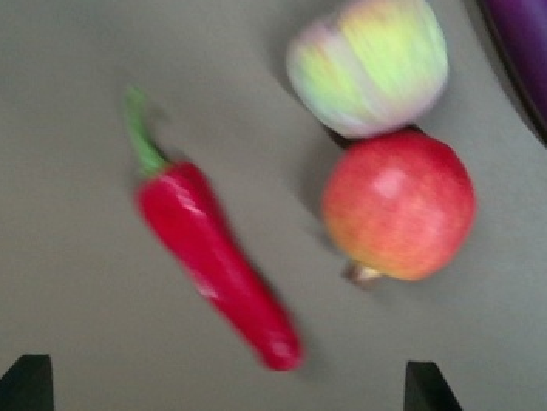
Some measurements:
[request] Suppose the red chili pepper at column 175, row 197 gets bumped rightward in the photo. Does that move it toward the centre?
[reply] yes
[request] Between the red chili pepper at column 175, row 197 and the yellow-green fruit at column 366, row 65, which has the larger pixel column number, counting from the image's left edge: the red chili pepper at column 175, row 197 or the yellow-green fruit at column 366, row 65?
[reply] the yellow-green fruit
